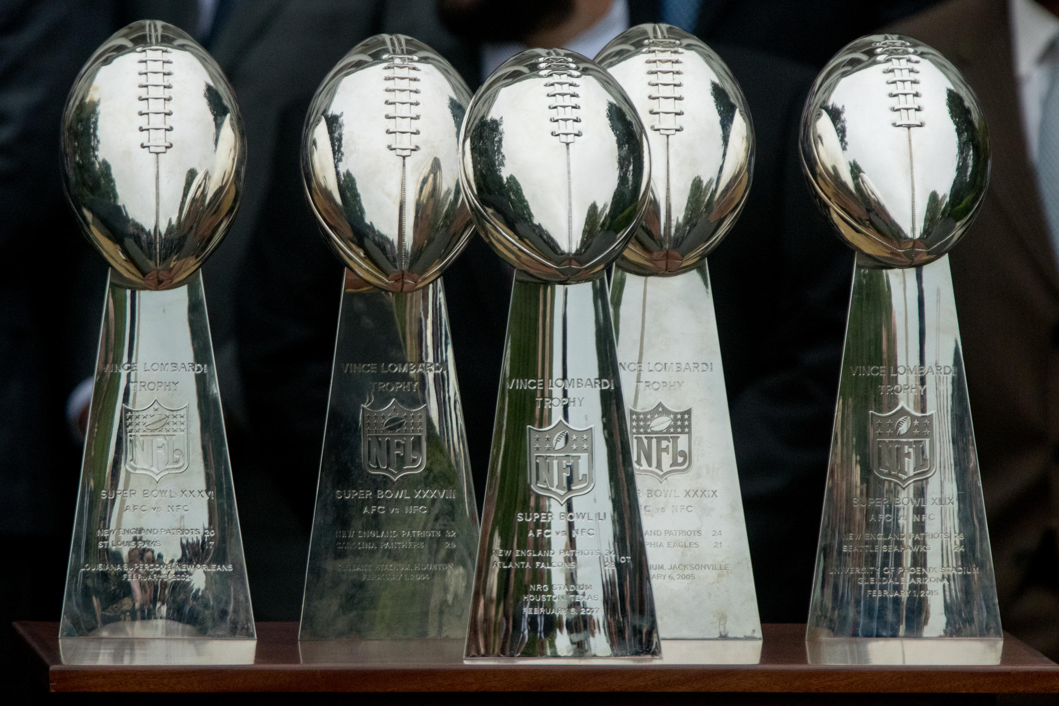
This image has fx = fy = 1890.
### Could you tell me the width of the nfl logo at [901, 445]?
A: 0.06 m
B: 0.03 m
C: 0.13 m
A

### Could you tell me the width of the engraved nfl shield logo at [560, 460]?
A: 0.03 m
B: 0.05 m
C: 0.01 m
B

### Could you tell me the width of the football-shaped trophy top at [152, 154]?
A: 0.33 m
B: 0.15 m
B

### Let me check the distance from the silver lombardi trophy at [155, 343] to the engraved nfl shield logo at [560, 460].
A: 0.56 m
B: 0.38 m
C: 0.18 m
D: 0.27 m
B

### dist the nfl logo at [901, 445] to the tapered trophy base at [902, 481]?
A: 0.05 m
B: 0.07 m
C: 0.02 m
D: 0.03 m
D

### The tapered trophy base at [902, 481] — how long is it?
A: 0.34 m
B: 0.16 m
A

